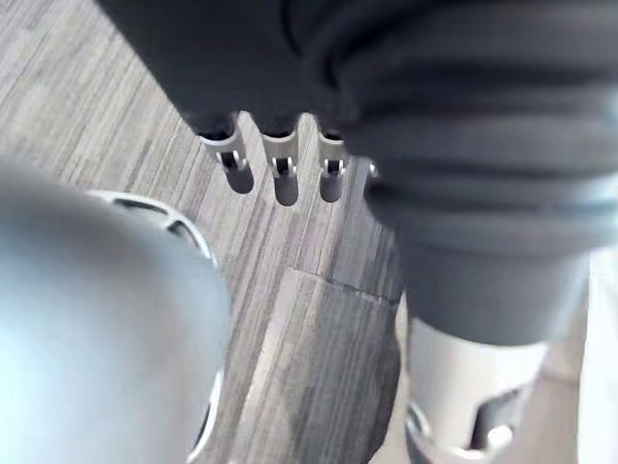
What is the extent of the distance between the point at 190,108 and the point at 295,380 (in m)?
0.573

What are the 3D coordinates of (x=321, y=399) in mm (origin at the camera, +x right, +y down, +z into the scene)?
(24, 328, 566)

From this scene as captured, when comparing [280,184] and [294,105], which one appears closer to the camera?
[294,105]

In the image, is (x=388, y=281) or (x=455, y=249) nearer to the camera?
(x=455, y=249)

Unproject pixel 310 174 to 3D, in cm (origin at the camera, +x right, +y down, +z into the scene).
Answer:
(0.4, -12.7, 65.8)

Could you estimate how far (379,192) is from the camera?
5.4 cm

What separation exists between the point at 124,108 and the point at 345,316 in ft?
1.910

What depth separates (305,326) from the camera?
0.586 m

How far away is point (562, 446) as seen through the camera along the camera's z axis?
0.227m

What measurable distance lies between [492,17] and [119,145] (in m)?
0.629

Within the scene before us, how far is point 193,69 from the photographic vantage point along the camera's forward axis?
0.066 meters

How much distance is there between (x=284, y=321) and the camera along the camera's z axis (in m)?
0.573

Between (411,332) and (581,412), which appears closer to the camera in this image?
(411,332)

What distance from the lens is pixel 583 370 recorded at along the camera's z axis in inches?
9.24

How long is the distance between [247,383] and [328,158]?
51.1 cm

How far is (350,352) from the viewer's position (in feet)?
1.986

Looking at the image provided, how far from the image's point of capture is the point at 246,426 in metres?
0.514
